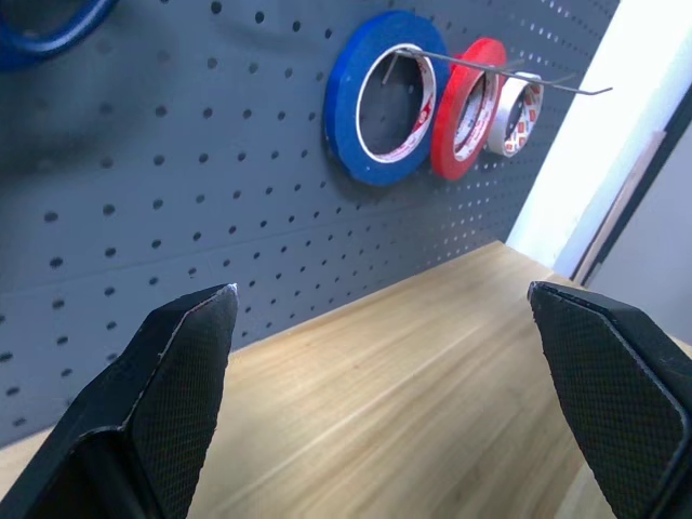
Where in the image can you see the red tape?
(467, 108)

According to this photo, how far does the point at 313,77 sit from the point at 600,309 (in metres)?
0.22

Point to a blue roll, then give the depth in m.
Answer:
[377,97], 0.299 m

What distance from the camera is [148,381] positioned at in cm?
6.2

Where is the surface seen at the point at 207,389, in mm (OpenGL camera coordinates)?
(-27, -25, -83)

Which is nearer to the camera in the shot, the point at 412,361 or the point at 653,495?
the point at 653,495

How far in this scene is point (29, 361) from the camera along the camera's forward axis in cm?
22.1

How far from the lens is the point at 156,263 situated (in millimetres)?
242

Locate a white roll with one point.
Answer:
(518, 114)

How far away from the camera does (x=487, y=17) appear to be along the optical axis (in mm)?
338

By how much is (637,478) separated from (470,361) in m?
0.34

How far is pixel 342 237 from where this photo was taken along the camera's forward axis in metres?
0.36

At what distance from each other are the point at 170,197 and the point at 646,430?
0.22 metres

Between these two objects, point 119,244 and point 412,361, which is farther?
point 412,361

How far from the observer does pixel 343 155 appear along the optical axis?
0.913 ft

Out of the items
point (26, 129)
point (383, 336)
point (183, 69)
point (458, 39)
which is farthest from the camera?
point (383, 336)

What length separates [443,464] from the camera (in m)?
0.29

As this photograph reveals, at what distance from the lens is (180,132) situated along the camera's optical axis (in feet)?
0.69

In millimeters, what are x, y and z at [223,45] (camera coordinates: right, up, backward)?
(-60, 104, -204)

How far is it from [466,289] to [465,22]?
283 millimetres

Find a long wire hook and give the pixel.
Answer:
(541,81)
